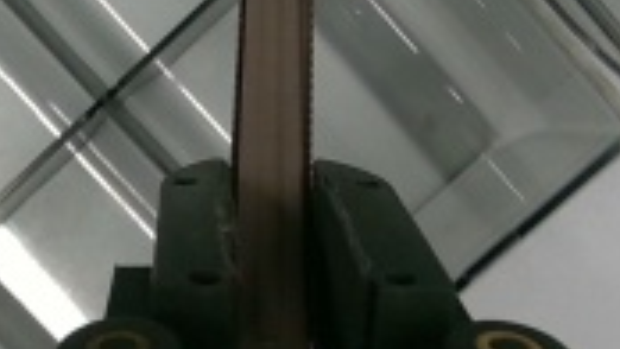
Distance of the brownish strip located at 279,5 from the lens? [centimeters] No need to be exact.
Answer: The brownish strip located at 279,5 sits about 9 cm away.
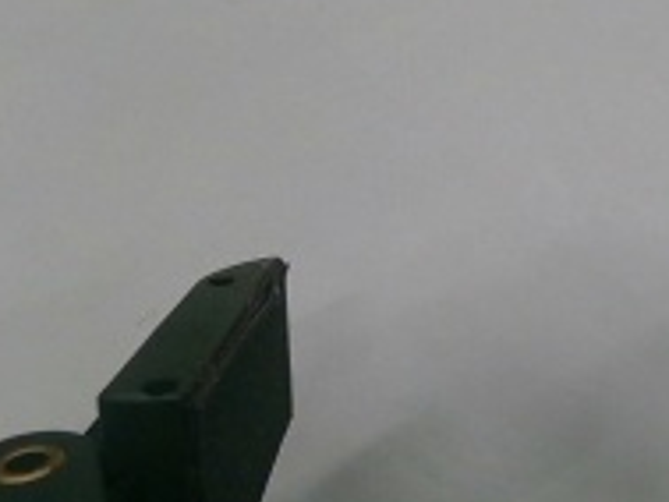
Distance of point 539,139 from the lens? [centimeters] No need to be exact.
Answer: Point 539,139 sits about 16 cm away.
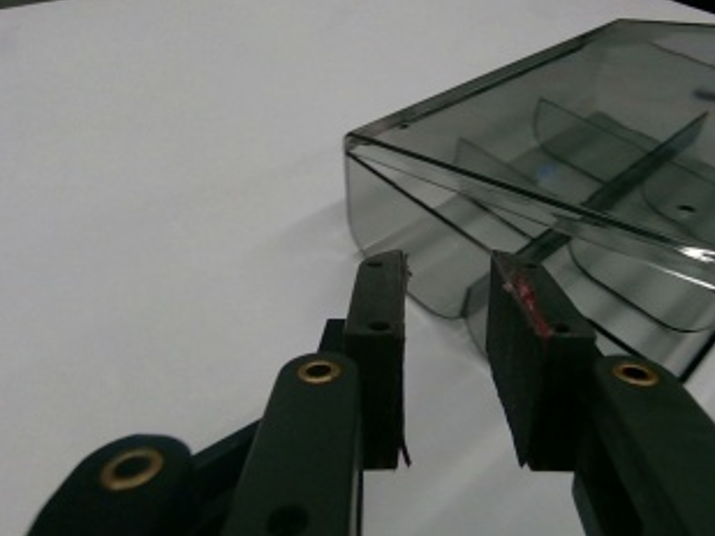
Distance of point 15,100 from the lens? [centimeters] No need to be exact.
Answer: Point 15,100 sits about 28 cm away.
